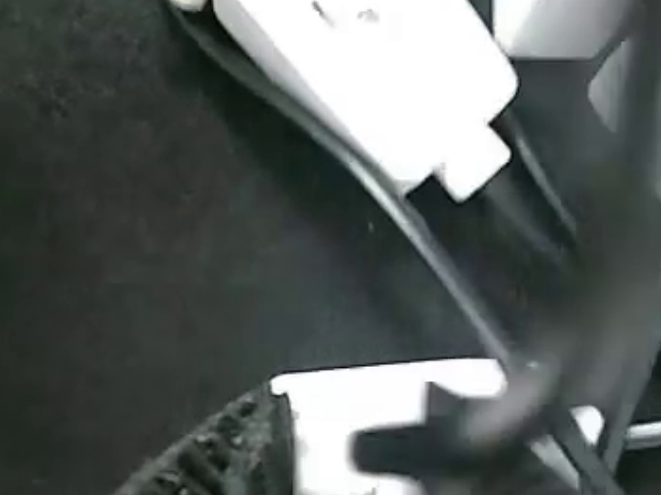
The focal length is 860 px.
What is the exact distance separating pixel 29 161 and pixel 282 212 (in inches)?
1.81

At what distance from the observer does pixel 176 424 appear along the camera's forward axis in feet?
0.494

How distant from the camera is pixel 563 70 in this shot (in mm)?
164

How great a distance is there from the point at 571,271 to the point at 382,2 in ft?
0.193

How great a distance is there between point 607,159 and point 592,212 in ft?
0.035

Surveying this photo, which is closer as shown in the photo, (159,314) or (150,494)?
(150,494)

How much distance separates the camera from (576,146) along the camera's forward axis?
0.161 metres

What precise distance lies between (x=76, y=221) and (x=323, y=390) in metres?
0.057

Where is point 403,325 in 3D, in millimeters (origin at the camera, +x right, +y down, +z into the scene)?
(13, 14, 155)

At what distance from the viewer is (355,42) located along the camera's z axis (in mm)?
143

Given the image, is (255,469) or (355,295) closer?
(255,469)

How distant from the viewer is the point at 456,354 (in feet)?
0.504

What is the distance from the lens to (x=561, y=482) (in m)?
0.108

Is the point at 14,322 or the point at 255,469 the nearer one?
the point at 255,469

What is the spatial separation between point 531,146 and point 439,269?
0.102 ft

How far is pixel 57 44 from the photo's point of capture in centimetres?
16.2

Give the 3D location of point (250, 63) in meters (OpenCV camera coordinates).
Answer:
(-0.015, -0.034, 0.161)

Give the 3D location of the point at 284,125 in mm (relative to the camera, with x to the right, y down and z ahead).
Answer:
(-8, -22, 161)

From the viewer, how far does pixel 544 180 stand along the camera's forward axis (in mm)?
158

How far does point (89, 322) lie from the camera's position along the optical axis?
153 millimetres
